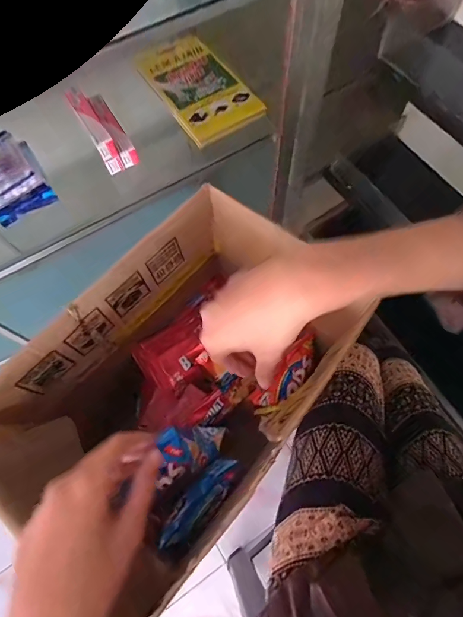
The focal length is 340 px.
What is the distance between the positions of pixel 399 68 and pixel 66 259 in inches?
26.97

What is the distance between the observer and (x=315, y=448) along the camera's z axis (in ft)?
1.567

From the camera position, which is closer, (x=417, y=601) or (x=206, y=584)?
(x=417, y=601)

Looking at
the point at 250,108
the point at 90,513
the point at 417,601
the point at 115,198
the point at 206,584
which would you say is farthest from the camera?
the point at 206,584

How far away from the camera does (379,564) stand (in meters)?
0.349

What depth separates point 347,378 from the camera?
0.523 m

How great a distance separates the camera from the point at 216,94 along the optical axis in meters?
0.635

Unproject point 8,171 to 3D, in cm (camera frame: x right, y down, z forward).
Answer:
(-35.4, -21.6, 54.3)

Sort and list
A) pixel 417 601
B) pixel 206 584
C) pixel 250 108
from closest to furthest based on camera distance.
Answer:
pixel 417 601 → pixel 250 108 → pixel 206 584

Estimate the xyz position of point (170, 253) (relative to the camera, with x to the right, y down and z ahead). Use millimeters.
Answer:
(-72, -65, 403)

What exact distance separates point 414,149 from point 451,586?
69.1cm

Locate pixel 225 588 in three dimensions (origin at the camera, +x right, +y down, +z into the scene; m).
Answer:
(-0.015, 0.692, 0.849)

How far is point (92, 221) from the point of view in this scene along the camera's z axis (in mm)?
765

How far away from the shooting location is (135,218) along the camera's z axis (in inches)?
31.53

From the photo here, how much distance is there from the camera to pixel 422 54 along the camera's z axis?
0.431 metres

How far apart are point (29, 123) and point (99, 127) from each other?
0.252 metres

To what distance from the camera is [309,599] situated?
1.156ft

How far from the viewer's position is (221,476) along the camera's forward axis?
43.7cm

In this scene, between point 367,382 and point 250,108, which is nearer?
point 367,382

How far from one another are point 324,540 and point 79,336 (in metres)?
0.370

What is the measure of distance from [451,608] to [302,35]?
0.669m

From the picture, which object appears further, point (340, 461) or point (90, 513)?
point (340, 461)

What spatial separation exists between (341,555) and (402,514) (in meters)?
0.097
